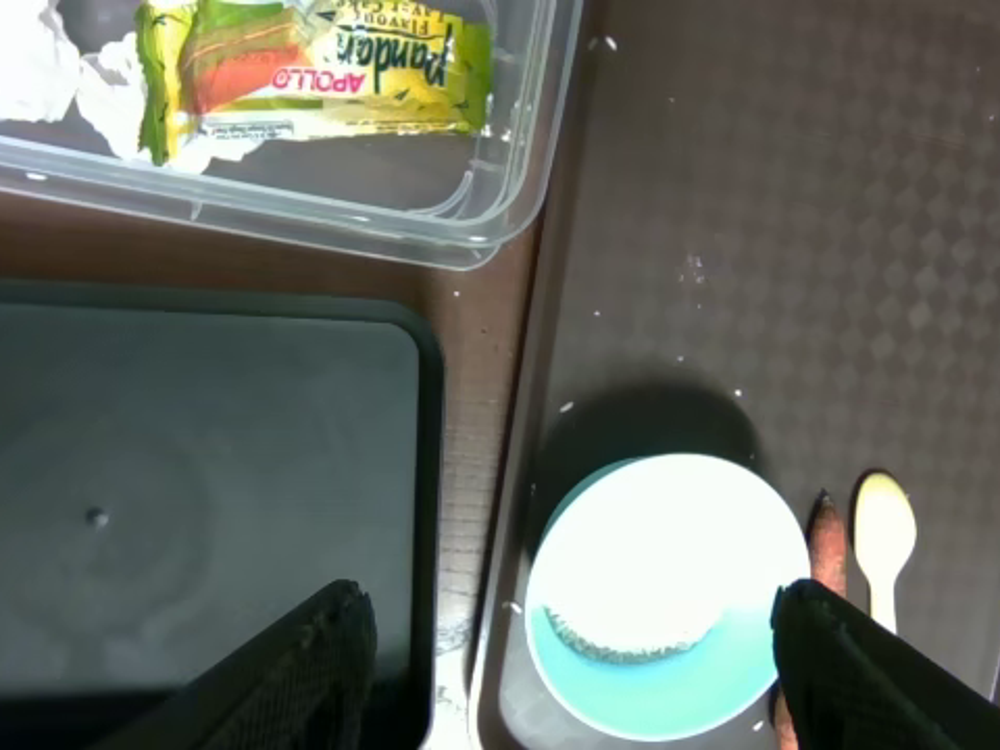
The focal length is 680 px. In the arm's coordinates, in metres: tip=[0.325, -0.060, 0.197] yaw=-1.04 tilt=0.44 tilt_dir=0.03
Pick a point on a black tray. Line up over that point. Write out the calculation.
Black tray: pixel (169, 444)
Spot straight below the gripper: (463, 418)
Error right in the image ≈ -0.117 m
Error up in the image ≈ -0.009 m
Image right, in the arm's axes = (cos(yaw), sin(yaw)) = (cos(-1.04), sin(-1.04)) = (0.506, -0.862)
Image up, in the arm's axes = (-sin(yaw), cos(yaw)) = (0.862, 0.506)
Move = error right × image right + error up × image up = -0.117 × (0.506, -0.862) + (-0.009) × (0.862, 0.506) = (-0.067, 0.096) m
New position = tip + move = (0.325, -0.060) + (-0.067, 0.096) = (0.258, 0.036) m
Length of the move = √((-0.067)² + 0.096²) = 0.117 m
Already lined up (within 0.02 m)? 0.117 ≥ 0.02, so no
